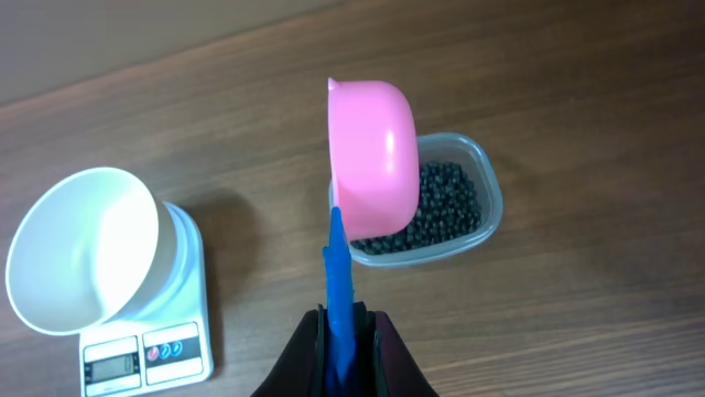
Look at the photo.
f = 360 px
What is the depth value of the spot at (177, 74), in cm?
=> 54 centimetres
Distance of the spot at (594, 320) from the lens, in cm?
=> 35 centimetres
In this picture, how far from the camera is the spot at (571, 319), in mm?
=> 353 millimetres
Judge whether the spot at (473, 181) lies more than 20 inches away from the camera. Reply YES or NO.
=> NO
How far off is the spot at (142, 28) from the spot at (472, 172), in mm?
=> 497 millimetres
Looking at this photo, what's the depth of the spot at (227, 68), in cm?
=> 53 centimetres
